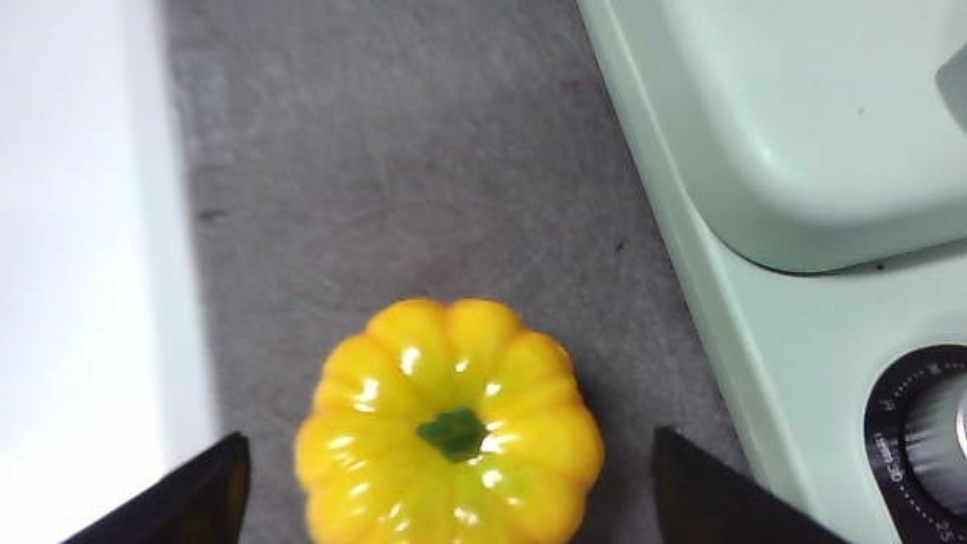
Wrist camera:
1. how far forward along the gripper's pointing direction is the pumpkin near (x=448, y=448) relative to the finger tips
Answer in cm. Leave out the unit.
5.0
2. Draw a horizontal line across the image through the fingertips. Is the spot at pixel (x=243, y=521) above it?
no
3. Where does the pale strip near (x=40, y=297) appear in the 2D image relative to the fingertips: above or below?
above
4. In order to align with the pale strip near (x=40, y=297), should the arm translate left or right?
left
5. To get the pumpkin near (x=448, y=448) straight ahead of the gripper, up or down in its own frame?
down
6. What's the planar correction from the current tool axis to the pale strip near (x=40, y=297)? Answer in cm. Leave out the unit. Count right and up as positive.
-13.8, -2.6
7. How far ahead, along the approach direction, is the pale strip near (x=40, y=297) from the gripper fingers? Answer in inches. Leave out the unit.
5.1
